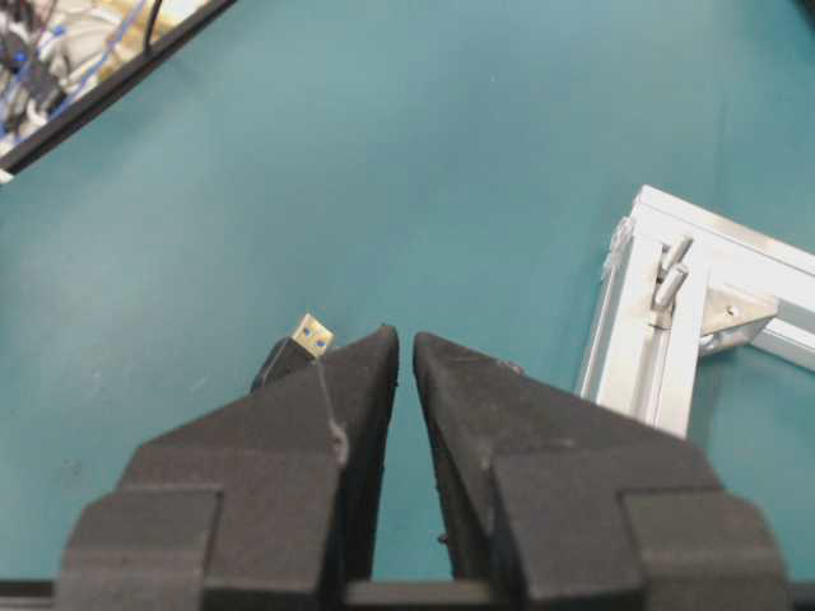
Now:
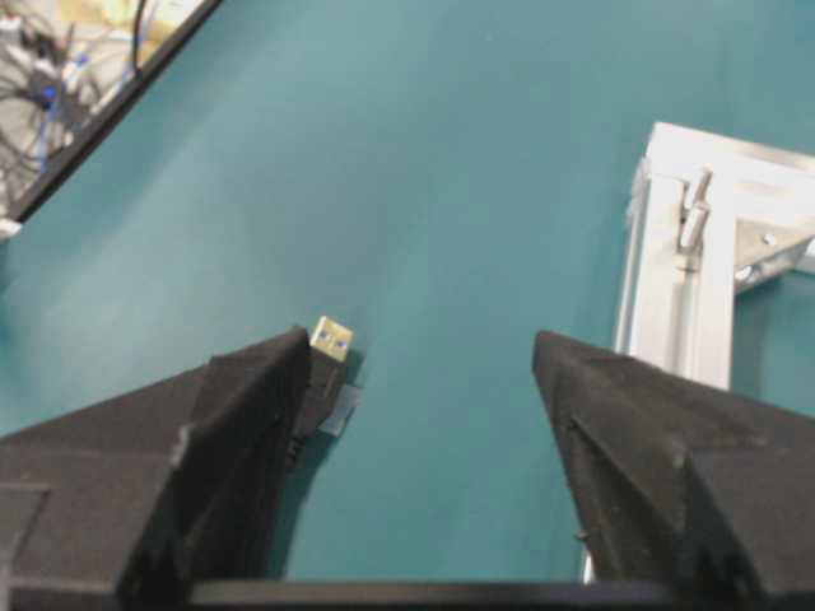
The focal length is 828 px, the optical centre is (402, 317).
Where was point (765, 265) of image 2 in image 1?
[725, 335]
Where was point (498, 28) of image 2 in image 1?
[502, 72]
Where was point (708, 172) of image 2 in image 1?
[689, 238]
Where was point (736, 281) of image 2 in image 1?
[700, 346]
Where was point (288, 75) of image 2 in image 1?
[297, 80]
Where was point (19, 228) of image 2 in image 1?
[11, 178]
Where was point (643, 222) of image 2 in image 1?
[622, 276]
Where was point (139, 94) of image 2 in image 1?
[147, 72]
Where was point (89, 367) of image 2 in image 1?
[65, 330]
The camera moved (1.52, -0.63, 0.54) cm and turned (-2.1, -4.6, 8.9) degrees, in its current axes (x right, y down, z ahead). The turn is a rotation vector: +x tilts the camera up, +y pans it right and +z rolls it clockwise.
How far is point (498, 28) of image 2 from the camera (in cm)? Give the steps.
Match in image 1: (502, 72)
Lens distortion: small
Corrected for the turn = (502, 72) rotated by (2.1, 4.6, -8.9) degrees = (529, 18)
Disparity in x = 529 - 498 = 31 px
Pixels from centre = 529 - 402 = 127 px
Depth = (focal length × move right - pixels from centre × move ahead) / disparity = (828 × 1.52 - 127 × 0.54) / 31 = (1258.56 - 68.58) / 31 = 1189.98 / 31 = 38.4 cm
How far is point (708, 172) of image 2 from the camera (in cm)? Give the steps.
Match in image 1: (689, 238)
Lens distortion: small
Corrected for the turn = (689, 238) rotated by (2.1, 4.6, -8.9) degrees = (748, 154)
Disparity in x = 748 - 708 = 40 px
Pixels from centre = 748 - 402 = 346 px
Depth = (focal length × move right - pixels from centre × move ahead) / disparity = (828 × 1.52 - 346 × 0.54) / 40 = (1258.56 - 186.84) / 40 = 1071.72 / 40 = 26.8 cm
